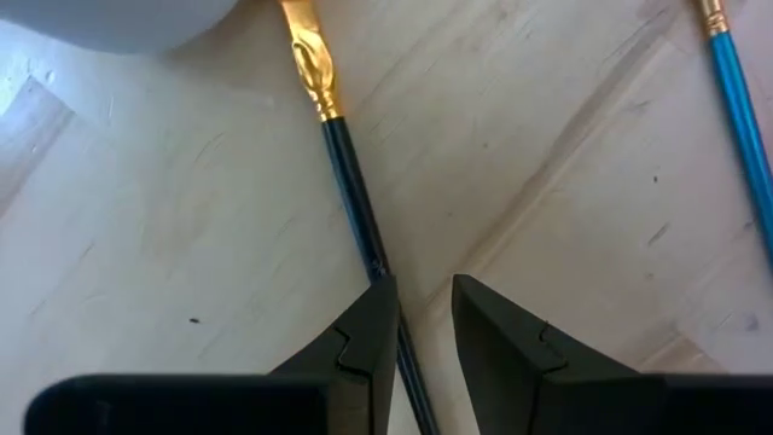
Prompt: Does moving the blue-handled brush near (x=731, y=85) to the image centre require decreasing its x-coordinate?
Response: yes

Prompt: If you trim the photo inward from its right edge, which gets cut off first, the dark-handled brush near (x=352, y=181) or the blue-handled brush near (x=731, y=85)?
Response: the blue-handled brush

